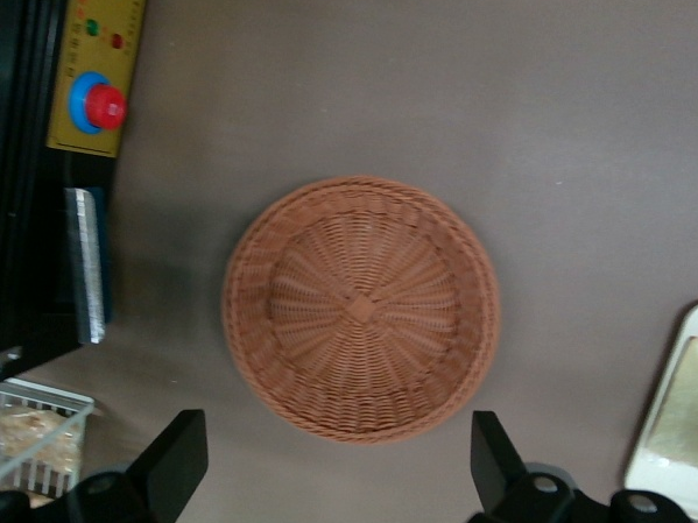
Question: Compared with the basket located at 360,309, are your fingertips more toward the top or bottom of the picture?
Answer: Bottom

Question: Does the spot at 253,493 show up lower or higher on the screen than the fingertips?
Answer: Lower

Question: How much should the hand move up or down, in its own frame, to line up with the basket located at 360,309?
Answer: Down: 4.9 centimetres

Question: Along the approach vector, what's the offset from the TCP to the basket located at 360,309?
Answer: Roughly 35.5 centimetres

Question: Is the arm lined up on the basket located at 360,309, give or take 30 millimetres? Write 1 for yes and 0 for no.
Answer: 0

